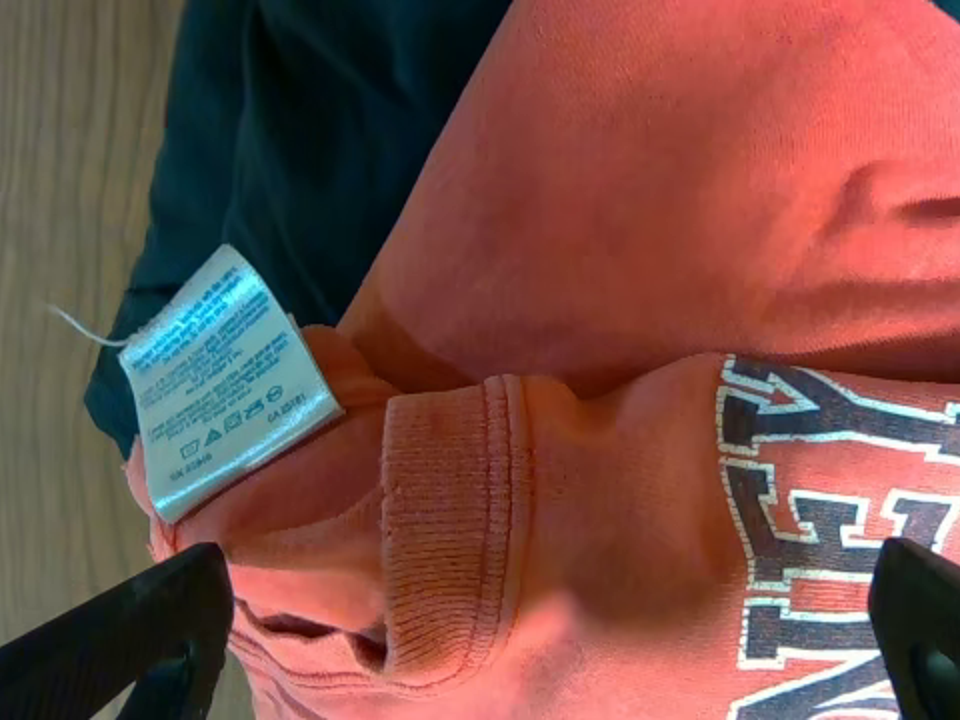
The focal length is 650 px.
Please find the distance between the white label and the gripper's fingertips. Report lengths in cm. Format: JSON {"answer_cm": 6.0}
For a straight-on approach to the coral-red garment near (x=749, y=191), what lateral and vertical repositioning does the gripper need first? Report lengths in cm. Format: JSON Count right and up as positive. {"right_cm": 3.6, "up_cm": 5.0}
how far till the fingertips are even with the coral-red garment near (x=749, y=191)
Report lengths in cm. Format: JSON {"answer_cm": 4.4}
